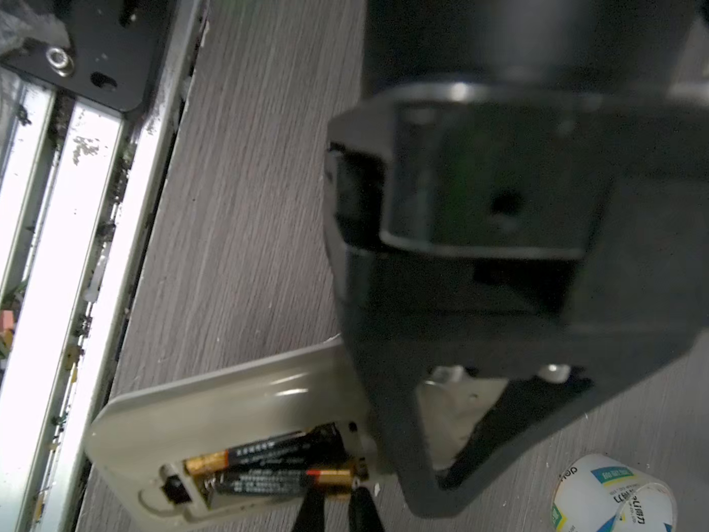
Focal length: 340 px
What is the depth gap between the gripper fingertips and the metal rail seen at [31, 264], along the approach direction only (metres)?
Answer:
0.104 m.
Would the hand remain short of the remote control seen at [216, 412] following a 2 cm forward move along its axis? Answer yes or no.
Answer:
No.
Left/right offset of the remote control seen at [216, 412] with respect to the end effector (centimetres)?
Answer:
3.2 cm to the left.
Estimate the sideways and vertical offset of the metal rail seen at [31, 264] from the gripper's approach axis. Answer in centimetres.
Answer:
15.2 cm to the left / 2.9 cm up.
